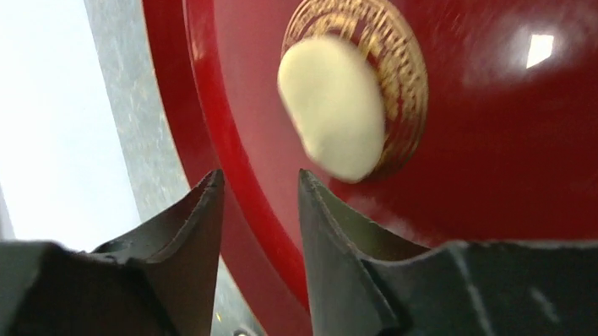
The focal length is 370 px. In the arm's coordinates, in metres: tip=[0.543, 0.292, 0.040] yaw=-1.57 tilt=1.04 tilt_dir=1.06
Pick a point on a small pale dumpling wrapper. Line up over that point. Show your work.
Small pale dumpling wrapper: pixel (335, 108)
Going straight down, the gripper lands at: (311, 158)
Gap right in the image ~ 0.020 m
Gap up in the image ~ 0.033 m
Image right, in the arm's axes = (cos(yaw), sin(yaw)) = (cos(-1.57), sin(-1.57)) = (0.001, -1.000)
Image up, in the arm's axes = (-sin(yaw), cos(yaw)) = (1.000, 0.001)
Move = gap right * image right + gap up * image up = 0.020 * (0.001, -1.000) + 0.033 * (1.000, 0.001) = (0.033, -0.020) m
Goal = tip + move = (0.543, 0.292) + (0.033, -0.020) = (0.576, 0.272) m
Length of the move = sqrt(0.033**2 + (-0.020)**2) = 0.039 m
Lined up before the move (within 0.02 m)? 0.039 >= 0.02, so no
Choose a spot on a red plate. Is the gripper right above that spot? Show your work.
Red plate: pixel (500, 150)
Going straight down, the gripper lands at: (311, 158)
Gap right in the image ~ 0.073 m
Gap up in the image ~ 0.037 m
Image right, in the arm's axes = (cos(yaw), sin(yaw)) = (cos(-1.57), sin(-1.57)) = (0.001, -1.000)
Image up, in the arm's axes = (-sin(yaw), cos(yaw)) = (1.000, 0.001)
Move = gap right * image right + gap up * image up = 0.073 * (0.001, -1.000) + 0.037 * (1.000, 0.001) = (0.037, -0.073) m
Goal = tip + move = (0.543, 0.292) + (0.037, -0.073) = (0.580, 0.219) m
Length of the move = sqrt(0.037**2 + (-0.073)**2) = 0.082 m
Lined up (within 0.02 m)? 0.082 >= 0.02, so no
